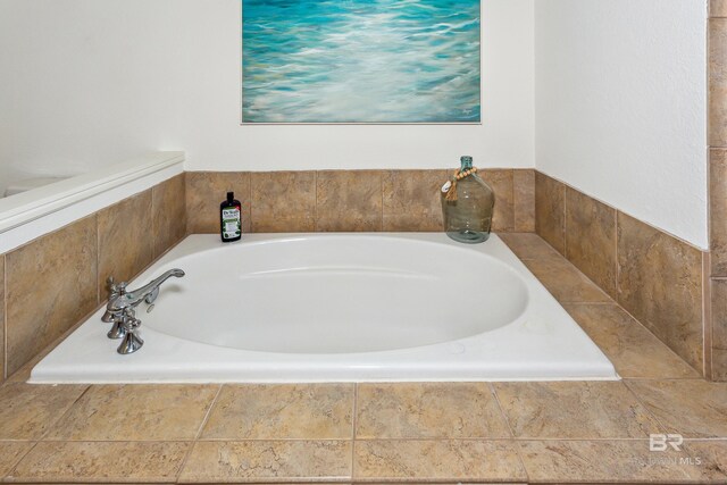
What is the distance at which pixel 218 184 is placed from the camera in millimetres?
2193

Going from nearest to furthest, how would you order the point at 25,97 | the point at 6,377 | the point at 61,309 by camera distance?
the point at 6,377
the point at 61,309
the point at 25,97

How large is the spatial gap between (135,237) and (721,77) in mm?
1668

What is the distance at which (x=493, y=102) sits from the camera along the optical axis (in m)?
2.20

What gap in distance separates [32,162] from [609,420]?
2343mm

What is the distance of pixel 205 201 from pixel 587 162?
1.53m

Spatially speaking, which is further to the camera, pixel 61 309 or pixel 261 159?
pixel 261 159

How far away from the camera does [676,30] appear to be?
3.61 ft

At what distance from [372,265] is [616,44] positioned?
1.14 m

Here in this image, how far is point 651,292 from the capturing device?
1.23 metres

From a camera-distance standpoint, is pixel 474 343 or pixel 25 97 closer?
pixel 474 343

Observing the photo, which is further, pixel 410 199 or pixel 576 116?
pixel 410 199

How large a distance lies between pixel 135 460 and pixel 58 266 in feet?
2.23

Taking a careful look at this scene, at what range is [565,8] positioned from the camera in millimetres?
1822

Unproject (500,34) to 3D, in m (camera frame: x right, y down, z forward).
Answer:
(0.59, -0.90, 2.17)

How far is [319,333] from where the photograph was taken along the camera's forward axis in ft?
6.55

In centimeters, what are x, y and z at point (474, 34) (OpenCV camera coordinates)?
(48, -89, 217)

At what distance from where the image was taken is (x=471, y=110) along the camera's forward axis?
2189 millimetres

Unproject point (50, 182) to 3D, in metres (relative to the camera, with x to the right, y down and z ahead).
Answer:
(-1.30, -0.25, 2.10)

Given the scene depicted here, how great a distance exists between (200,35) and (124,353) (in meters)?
1.53

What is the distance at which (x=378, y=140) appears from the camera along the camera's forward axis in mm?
2188

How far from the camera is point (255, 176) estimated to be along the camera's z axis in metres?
2.19

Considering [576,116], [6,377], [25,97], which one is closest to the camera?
[6,377]
